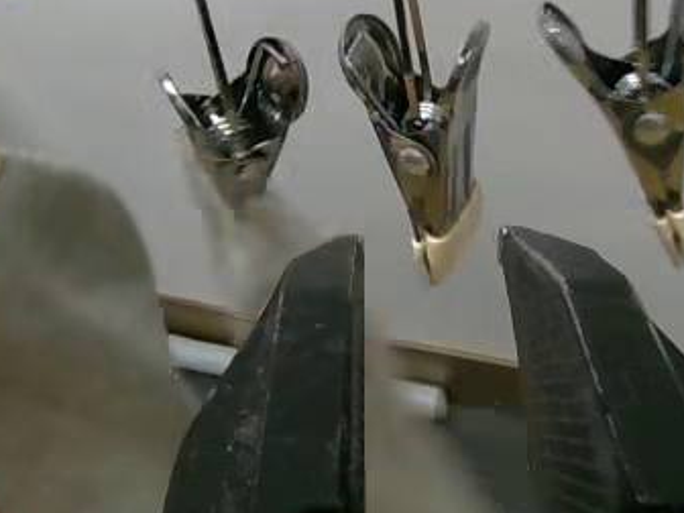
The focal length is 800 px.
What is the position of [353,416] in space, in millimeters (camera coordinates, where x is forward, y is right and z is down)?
(71, 1, 14)

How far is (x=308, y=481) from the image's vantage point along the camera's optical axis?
0.215 feet

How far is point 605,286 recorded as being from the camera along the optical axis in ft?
0.270

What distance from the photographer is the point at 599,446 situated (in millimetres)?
69

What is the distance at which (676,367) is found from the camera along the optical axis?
0.239 feet

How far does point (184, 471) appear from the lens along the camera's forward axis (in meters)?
0.070

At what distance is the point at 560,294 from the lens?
8.3cm

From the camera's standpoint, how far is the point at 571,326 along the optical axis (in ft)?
0.257

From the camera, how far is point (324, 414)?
71 mm

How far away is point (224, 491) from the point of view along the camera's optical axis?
0.066m
